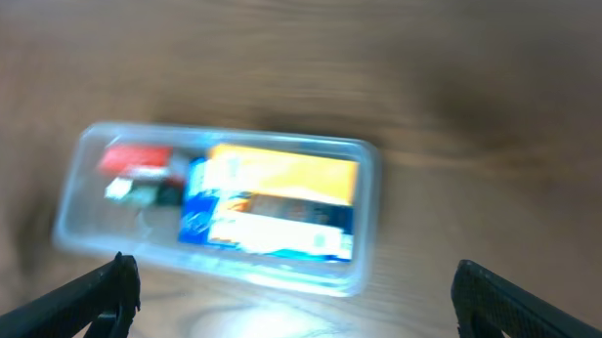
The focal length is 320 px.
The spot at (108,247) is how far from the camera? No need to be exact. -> roughly 16 in
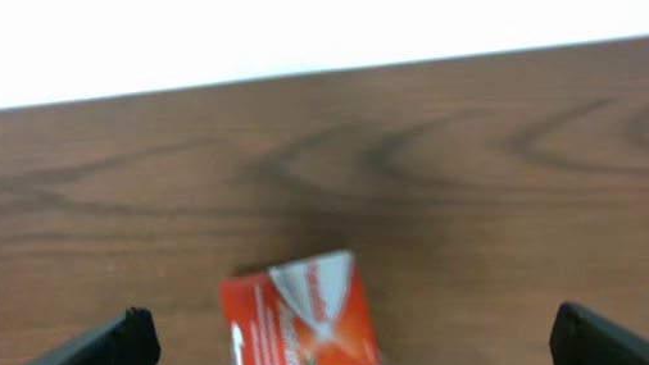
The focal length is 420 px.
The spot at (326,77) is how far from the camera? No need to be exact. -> roughly 15 in
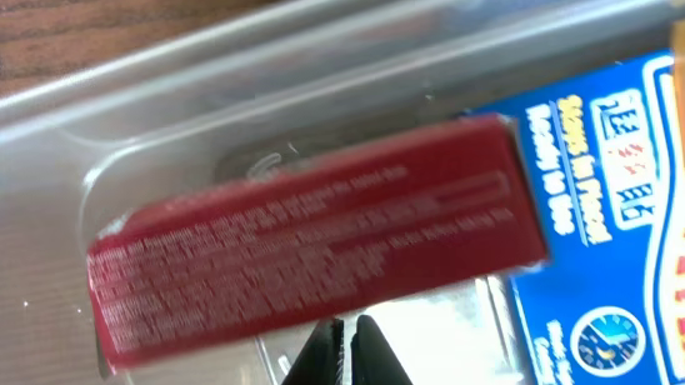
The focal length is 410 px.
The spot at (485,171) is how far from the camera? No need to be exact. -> roughly 3 in
